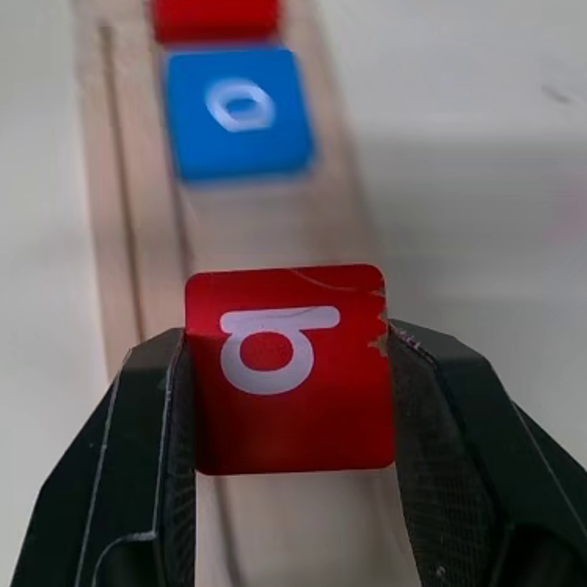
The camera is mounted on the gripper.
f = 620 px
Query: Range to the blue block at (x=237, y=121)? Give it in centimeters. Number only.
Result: 14.4
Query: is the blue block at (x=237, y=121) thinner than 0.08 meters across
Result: yes
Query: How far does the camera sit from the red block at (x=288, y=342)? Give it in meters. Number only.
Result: 0.097
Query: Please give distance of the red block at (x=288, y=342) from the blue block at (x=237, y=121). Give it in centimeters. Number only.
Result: 6.8
